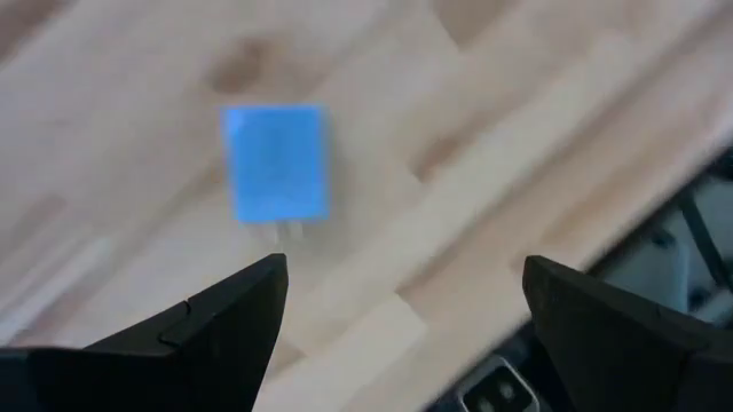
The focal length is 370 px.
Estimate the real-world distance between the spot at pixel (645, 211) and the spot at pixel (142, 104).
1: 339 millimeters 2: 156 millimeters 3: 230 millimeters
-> 1
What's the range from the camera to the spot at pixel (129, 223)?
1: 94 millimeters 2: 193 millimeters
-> 2
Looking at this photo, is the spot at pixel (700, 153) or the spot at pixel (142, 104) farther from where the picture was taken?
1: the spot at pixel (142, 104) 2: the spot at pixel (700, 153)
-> 2
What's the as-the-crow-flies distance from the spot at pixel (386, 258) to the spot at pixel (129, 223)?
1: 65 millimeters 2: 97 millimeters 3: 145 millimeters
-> 3
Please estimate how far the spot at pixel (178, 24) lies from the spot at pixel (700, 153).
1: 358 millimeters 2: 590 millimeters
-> 1
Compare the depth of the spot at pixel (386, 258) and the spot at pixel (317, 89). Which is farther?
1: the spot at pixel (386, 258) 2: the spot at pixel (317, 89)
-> 1
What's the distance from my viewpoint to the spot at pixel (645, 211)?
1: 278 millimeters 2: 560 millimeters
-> 1
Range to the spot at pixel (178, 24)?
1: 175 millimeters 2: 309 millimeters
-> 1
